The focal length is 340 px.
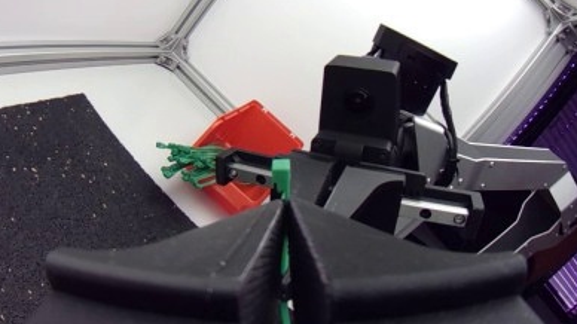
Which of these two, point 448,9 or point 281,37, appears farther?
point 281,37

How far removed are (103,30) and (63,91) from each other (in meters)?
0.187

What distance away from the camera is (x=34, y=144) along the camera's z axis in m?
0.352

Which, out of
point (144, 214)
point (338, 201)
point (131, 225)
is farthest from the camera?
point (144, 214)

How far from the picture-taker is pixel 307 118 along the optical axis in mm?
798

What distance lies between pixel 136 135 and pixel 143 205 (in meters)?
0.159

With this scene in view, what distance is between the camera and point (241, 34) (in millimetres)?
778

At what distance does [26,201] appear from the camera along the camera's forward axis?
29.7cm

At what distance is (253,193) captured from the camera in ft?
1.987

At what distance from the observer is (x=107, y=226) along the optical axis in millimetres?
371

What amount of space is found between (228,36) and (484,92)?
2.091 feet

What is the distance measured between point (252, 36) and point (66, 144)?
52.3cm

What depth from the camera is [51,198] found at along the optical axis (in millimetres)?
329

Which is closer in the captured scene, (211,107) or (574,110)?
(211,107)

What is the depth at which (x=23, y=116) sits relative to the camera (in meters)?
0.359

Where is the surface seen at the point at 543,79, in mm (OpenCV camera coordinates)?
(587, -165, 595)

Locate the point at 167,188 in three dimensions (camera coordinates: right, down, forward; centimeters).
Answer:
(-19.1, 4.5, 51.0)

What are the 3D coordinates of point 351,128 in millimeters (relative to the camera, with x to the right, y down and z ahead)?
(38, -20, 200)

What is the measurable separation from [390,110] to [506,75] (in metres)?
0.666

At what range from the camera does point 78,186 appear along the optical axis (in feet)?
1.223

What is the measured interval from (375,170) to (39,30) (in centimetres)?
58.2

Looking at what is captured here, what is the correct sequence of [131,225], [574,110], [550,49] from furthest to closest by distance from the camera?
[574,110] > [550,49] > [131,225]

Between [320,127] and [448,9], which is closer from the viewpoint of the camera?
[320,127]
